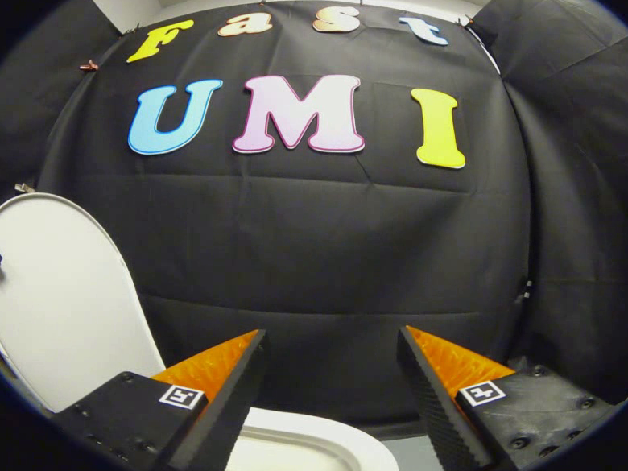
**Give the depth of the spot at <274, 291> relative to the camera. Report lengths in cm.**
62.7cm or so.

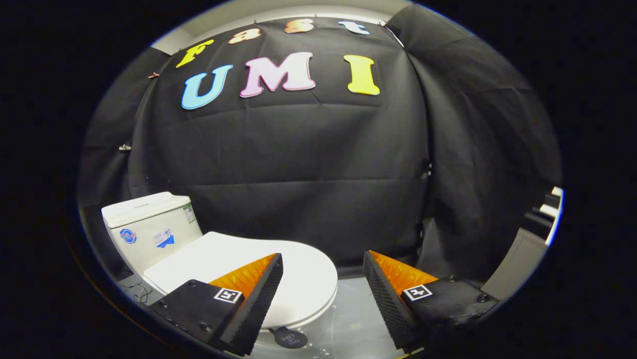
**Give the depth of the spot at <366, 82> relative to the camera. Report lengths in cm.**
67.0cm or so.

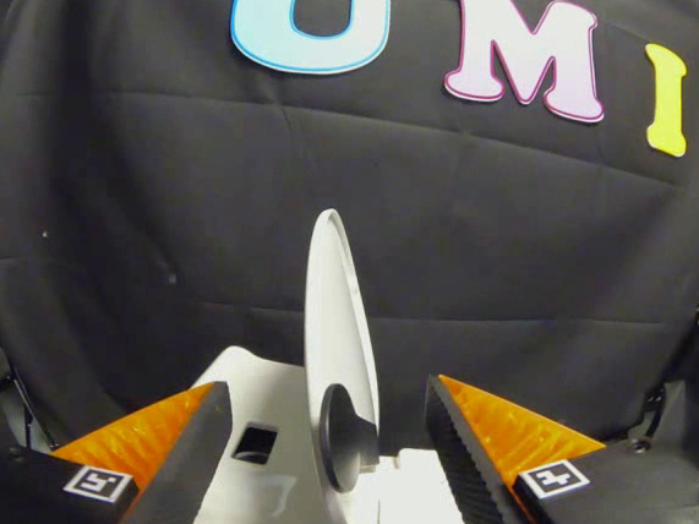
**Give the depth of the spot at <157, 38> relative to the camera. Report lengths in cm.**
55.4cm or so.

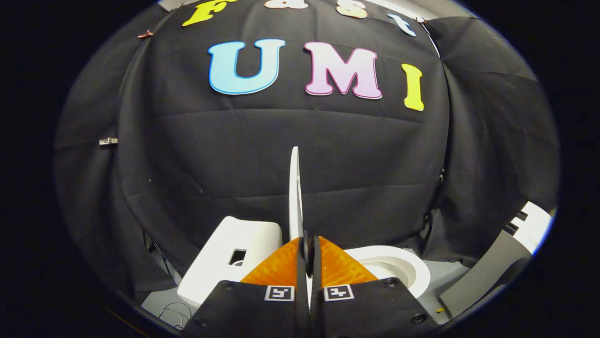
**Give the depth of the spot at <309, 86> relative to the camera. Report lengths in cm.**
63.9cm or so.

